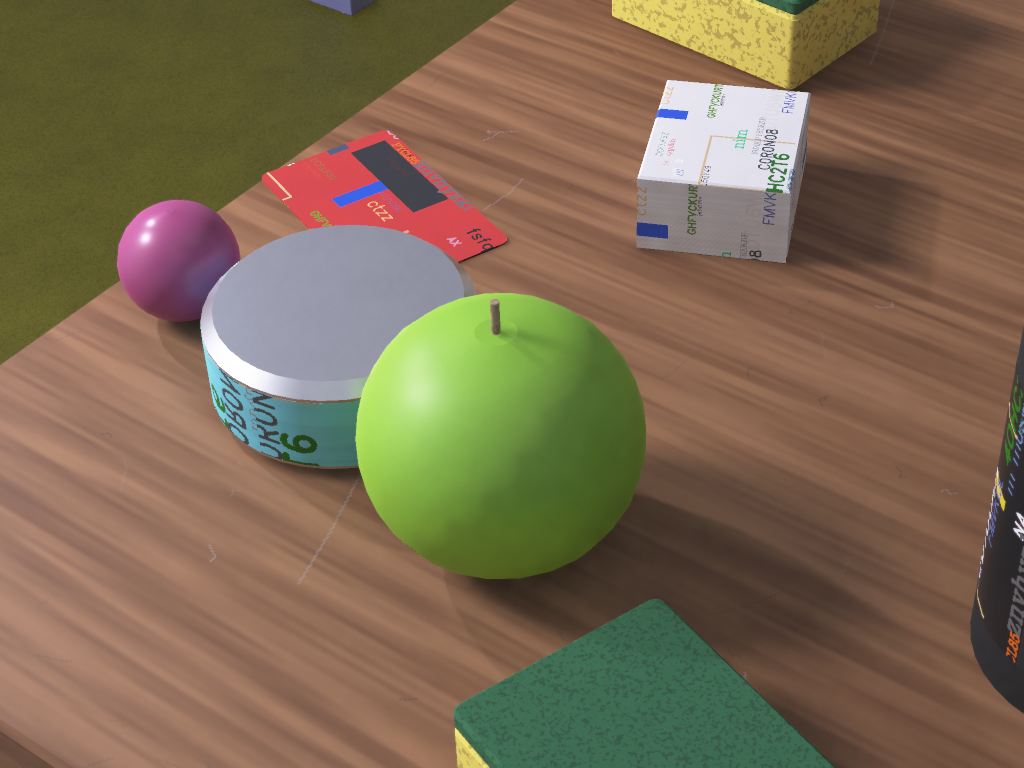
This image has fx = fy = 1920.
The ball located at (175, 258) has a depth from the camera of 60.8cm.
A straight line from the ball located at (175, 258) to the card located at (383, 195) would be 10.2cm long.
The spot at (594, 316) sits 63.1cm from the camera.
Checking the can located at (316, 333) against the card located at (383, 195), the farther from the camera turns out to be the card.
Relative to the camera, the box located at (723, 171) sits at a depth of 63.9cm.
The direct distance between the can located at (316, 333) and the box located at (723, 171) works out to 15.5cm.
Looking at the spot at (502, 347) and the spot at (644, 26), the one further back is the spot at (644, 26).
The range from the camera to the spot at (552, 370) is 50.1cm.
